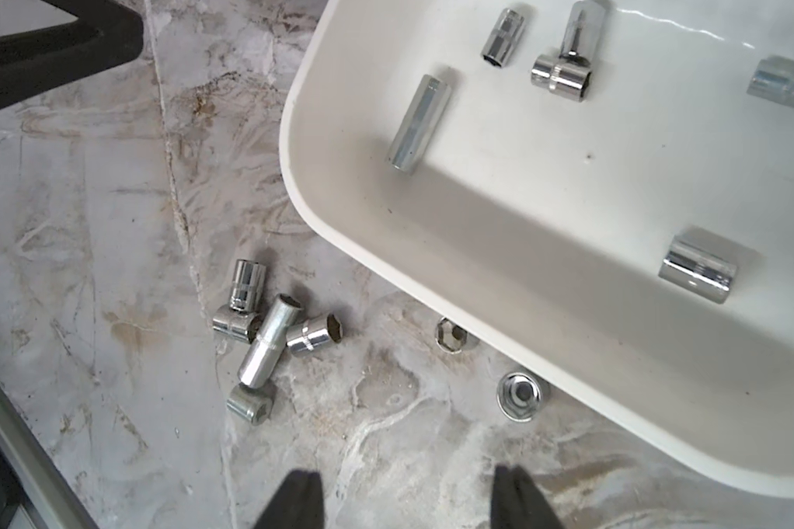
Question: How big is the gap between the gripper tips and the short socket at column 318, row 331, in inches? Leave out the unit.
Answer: 7.2

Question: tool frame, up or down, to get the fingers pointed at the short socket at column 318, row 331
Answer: down

